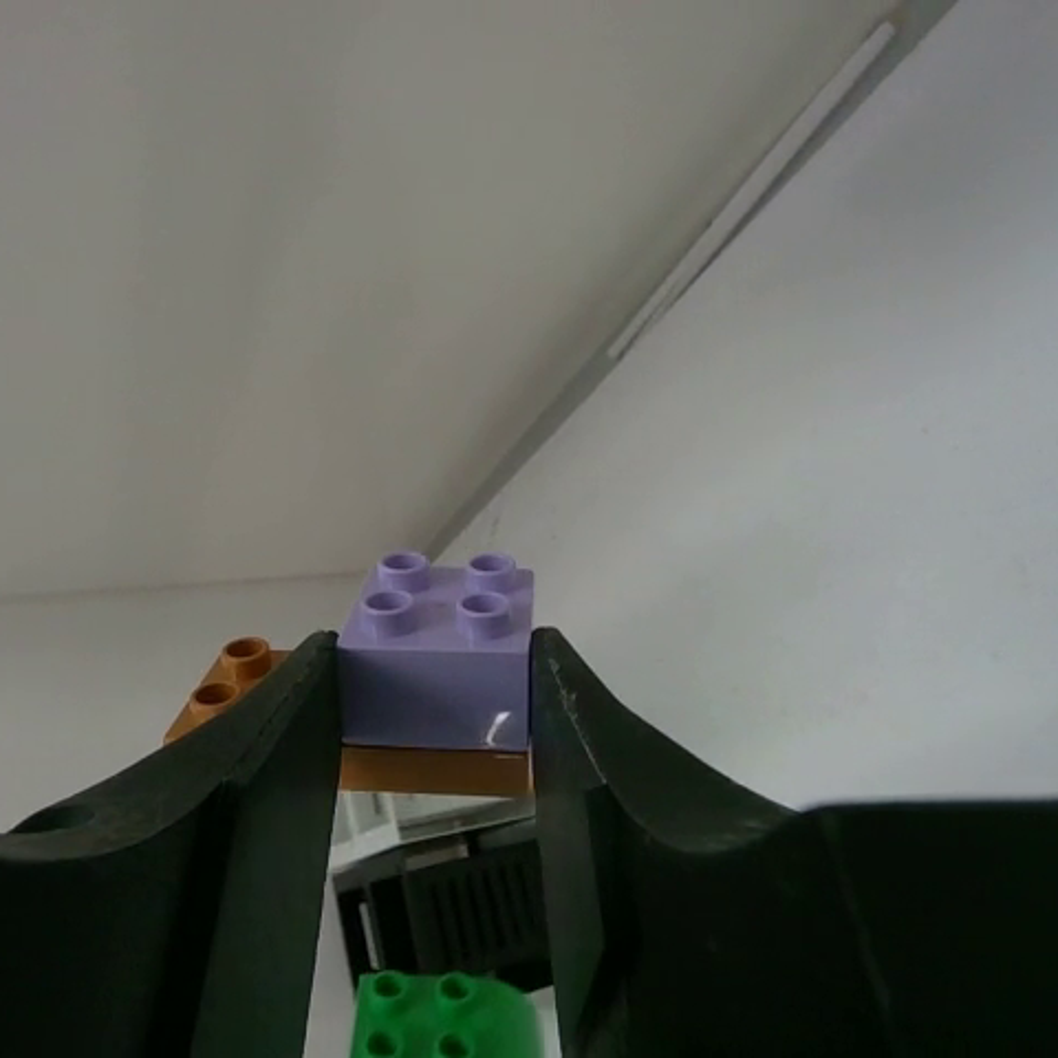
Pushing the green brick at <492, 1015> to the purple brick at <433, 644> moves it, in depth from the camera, closer
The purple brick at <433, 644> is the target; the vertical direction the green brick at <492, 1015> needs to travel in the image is up.
